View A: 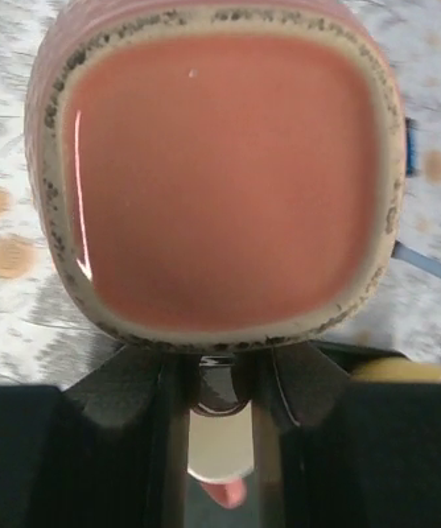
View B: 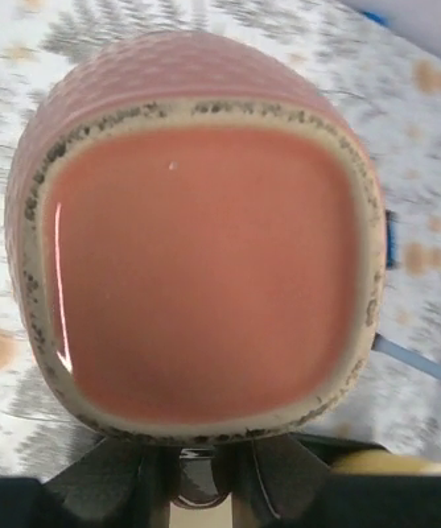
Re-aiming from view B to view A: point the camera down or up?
down
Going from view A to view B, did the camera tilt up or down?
up
